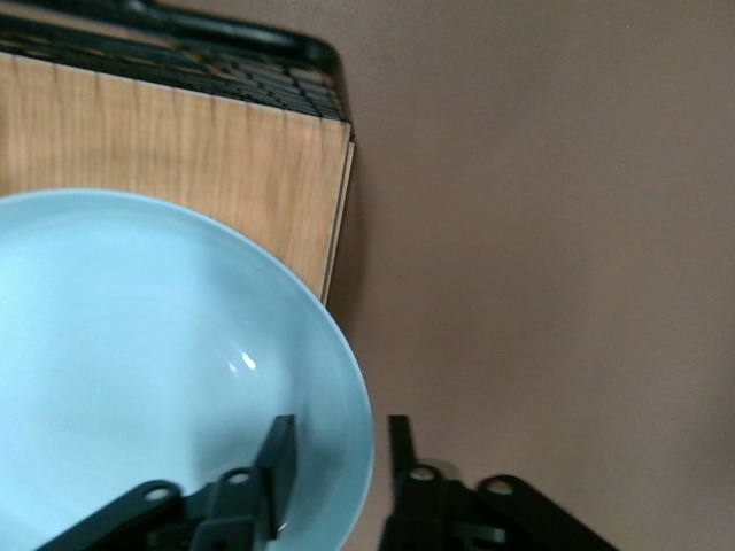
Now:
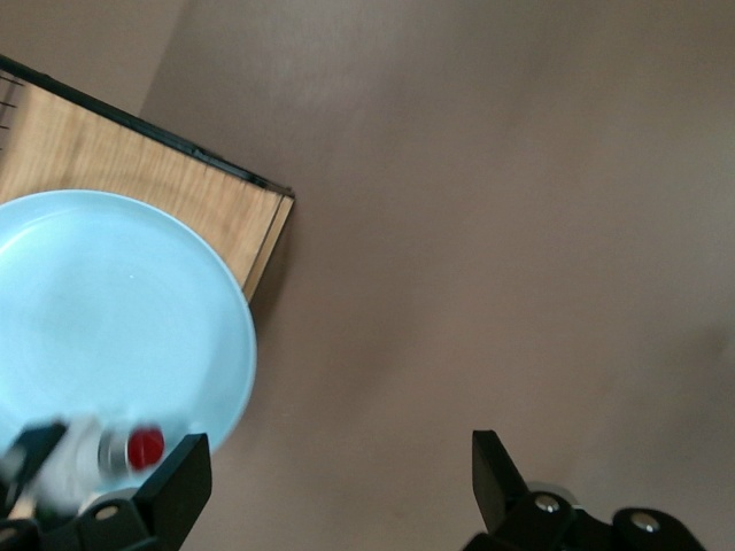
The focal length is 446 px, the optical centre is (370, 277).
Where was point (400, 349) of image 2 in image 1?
[536, 312]
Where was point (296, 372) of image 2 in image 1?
[407, 368]
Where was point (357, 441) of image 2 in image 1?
[500, 436]
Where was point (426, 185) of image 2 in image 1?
[534, 75]
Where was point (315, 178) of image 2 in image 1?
[375, 107]
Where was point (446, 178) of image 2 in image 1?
[561, 57]
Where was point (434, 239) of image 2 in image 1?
[558, 151]
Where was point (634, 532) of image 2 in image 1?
on the gripper
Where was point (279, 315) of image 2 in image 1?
[369, 301]
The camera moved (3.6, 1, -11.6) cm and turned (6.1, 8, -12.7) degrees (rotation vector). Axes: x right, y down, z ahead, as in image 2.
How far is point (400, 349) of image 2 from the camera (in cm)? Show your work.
Match in image 1: (536, 312)
Lens distortion: small
Corrected for the turn = (536, 312) rotated by (-6.1, -8, 12.7) degrees = (454, 386)
Shift in x = 454 - 400 = 54 px
Pixels from centre = 454 - 370 = 84 px
Depth = (focal length * move right - pixels from centre * move ahead) / shift = (446 * 3.6 - 84 * (-11.6)) / 54 = (1605.6 - (-974.4)) / 54 = 2580 / 54 = 47.8 cm
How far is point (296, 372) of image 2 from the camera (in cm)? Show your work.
Match in image 1: (407, 368)
Lens distortion: small
Corrected for the turn = (407, 368) rotated by (-6.1, -8, 12.7) degrees = (318, 418)
Shift in y = 418 - 372 = 46 px
Pixels from centre = 418 - 277 = 141 px
Depth = (focal length * move down - pixels from centre * move ahead) / shift = (446 * 1 - 141 * (-11.6)) / 46 = (446 - (-1635.6)) / 46 = 2081.6 / 46 = 45.3 cm
